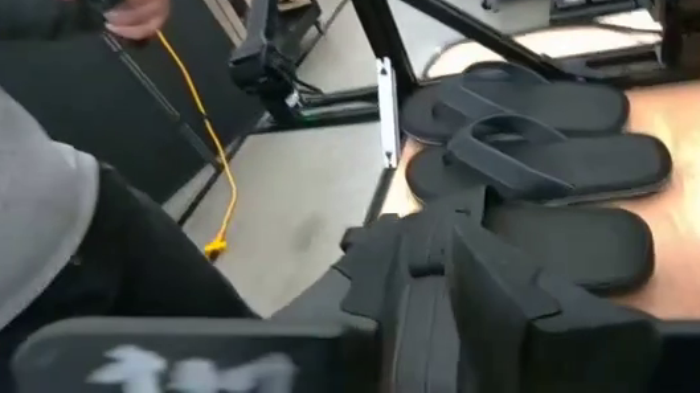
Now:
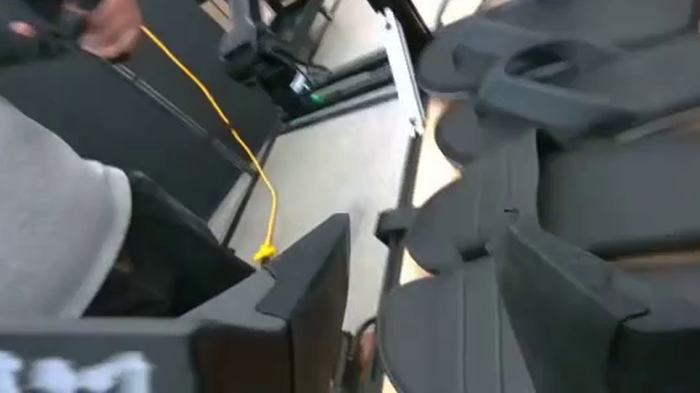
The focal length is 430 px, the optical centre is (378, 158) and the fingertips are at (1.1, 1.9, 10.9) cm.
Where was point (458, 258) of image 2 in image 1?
[408, 274]
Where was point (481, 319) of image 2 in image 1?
[417, 323]
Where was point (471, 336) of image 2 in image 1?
[408, 335]
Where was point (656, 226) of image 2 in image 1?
[558, 274]
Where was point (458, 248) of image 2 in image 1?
[409, 266]
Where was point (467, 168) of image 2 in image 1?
[428, 204]
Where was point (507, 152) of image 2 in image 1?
[461, 198]
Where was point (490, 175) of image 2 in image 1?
[444, 214]
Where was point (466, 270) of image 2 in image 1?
[413, 284]
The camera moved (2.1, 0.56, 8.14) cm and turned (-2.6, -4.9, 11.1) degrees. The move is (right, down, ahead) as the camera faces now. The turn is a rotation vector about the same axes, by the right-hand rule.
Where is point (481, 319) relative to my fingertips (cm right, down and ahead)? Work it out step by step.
Same point in image 1: (417, 323)
Lens distortion: small
Corrected for the turn = (417, 323) rotated by (2.6, 4.9, -11.1) degrees = (483, 289)
Parallax in y = 289 - 319 = -30 px
Pixels from centre = 289 - 158 = 131 px
Depth = (focal length * move down - pixels from centre * move ahead) / parallax = (430 * 0.56 - 131 * 8.14) / (-30) = (240.8 - 1066.34) / (-30) = -825.54 / (-30) = 27.5 cm
Right of the camera = (x - centre x) * depth / focal length = (481 - 378) * 27.5 / 430 = 6.6 cm
Down from the camera = (y - centre y) * depth / focal length = (319 - 158) * 27.5 / 430 = 10.3 cm
Offset = (right, down, depth) - fingertips = (6.6, 10.3, 27.5) - (1.1, 1.9, 10.9) = (5.5, 8.4, 16.6) cm
Between the fingers? no
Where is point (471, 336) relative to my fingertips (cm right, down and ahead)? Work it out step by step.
Same point in image 1: (408, 335)
Lens distortion: small
Corrected for the turn = (408, 335) rotated by (2.6, 4.9, -11.1) degrees = (476, 302)
Parallax in y = 302 - 336 = -34 px
Pixels from centre = 302 - 158 = 144 px
Depth = (focal length * move down - pixels from centre * move ahead) / parallax = (430 * 0.56 - 144 * 8.14) / (-34) = (240.8 - 1172.16) / (-34) = -931.36 / (-34) = 27.4 cm
Right of the camera = (x - centre x) * depth / focal length = (471 - 378) * 27.4 / 430 = 5.9 cm
Down from the camera = (y - centre y) * depth / focal length = (336 - 158) * 27.4 / 430 = 11.3 cm
Offset = (right, down, depth) - fingertips = (5.9, 11.3, 27.4) - (1.1, 1.9, 10.9) = (4.8, 9.4, 16.5) cm
Between the fingers? no
